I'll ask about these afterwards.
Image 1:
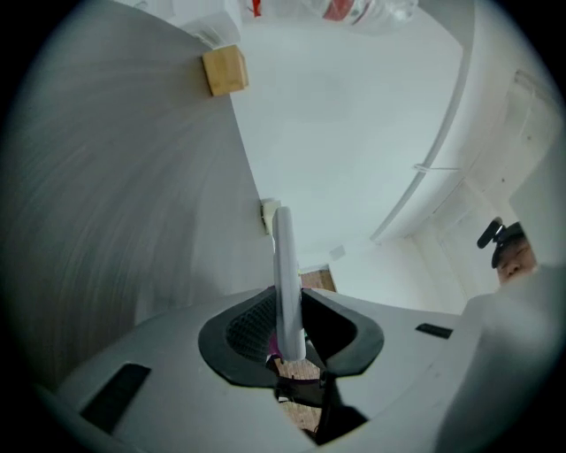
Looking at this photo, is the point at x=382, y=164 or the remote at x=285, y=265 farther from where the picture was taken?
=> Out of the point at x=382, y=164 and the remote at x=285, y=265, the one further from the camera is the point at x=382, y=164.
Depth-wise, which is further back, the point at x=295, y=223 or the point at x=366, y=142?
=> Of the point at x=295, y=223 and the point at x=366, y=142, the one farther from the camera is the point at x=295, y=223.
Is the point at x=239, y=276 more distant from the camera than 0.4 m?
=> no
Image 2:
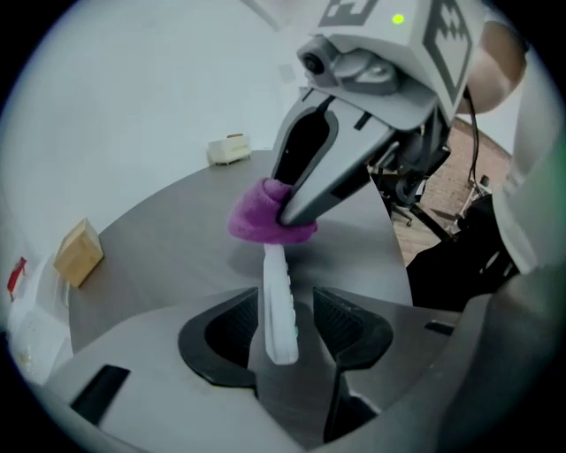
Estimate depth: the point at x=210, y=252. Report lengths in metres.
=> The point at x=210, y=252 sits 0.181 m from the camera.
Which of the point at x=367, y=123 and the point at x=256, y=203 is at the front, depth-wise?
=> For the point at x=367, y=123 versus the point at x=256, y=203, closer to the camera is the point at x=367, y=123.
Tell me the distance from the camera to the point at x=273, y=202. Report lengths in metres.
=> The range from the camera to the point at x=273, y=202 is 0.111 m.
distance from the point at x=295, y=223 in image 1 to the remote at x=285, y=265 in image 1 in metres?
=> The distance of the point at x=295, y=223 in image 1 from the remote at x=285, y=265 in image 1 is about 1.054 m.
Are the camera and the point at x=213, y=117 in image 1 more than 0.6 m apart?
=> no
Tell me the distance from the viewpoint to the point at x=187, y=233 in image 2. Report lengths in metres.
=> The depth of the point at x=187, y=233 in image 2 is 0.218 m.
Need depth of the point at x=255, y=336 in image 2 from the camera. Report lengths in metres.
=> The range from the camera to the point at x=255, y=336 in image 2 is 0.100 m.
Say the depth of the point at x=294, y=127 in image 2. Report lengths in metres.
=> As far as I can tell, the point at x=294, y=127 in image 2 is 0.112 m from the camera.
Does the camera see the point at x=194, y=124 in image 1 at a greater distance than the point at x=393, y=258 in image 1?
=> no
